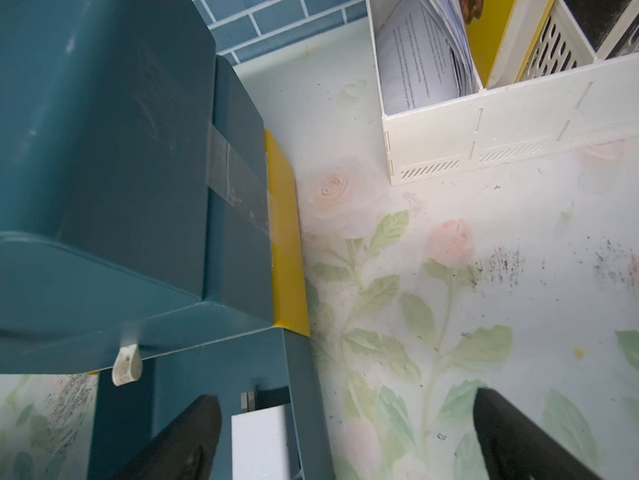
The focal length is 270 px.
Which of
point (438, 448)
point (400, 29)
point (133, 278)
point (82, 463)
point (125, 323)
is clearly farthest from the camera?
point (400, 29)

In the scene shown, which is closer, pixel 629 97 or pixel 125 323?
pixel 125 323

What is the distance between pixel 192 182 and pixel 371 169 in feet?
0.75

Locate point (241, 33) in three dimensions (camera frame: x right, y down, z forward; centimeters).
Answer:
(-14.1, -35.4, 51.5)

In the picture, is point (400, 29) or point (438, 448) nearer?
point (438, 448)

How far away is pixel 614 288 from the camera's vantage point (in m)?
0.21

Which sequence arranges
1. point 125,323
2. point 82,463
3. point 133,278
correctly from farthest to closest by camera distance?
point 82,463
point 125,323
point 133,278

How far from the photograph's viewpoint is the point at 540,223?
0.800 feet

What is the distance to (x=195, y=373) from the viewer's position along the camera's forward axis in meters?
0.30

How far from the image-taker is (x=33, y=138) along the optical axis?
0.310 feet

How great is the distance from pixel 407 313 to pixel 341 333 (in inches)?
2.67

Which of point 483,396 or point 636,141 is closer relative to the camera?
point 483,396

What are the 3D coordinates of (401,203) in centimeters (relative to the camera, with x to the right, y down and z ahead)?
(9.3, -3.8, 29.9)

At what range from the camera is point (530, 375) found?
7.96 inches

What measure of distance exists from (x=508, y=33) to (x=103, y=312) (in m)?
0.37

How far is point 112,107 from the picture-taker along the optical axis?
0.12 meters

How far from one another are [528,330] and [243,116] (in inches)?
11.77

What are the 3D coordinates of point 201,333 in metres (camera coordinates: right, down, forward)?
(-0.081, 0.061, 0.192)

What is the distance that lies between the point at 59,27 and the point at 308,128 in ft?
0.97

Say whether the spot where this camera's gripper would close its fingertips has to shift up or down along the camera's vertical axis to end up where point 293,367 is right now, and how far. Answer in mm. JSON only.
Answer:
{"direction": "down", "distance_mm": 41}

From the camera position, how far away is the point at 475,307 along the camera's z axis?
0.23 meters

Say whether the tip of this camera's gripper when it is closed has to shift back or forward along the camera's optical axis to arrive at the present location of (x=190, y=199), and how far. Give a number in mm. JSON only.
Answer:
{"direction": "forward", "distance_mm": 55}

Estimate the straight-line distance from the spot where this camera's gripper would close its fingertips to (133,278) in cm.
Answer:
8.9

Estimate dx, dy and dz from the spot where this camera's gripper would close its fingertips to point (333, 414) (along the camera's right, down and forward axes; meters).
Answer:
(0.006, 0.094, 0.145)

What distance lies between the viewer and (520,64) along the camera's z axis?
27.6 centimetres

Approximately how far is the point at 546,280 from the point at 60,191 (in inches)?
12.45

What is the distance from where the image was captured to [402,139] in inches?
9.99
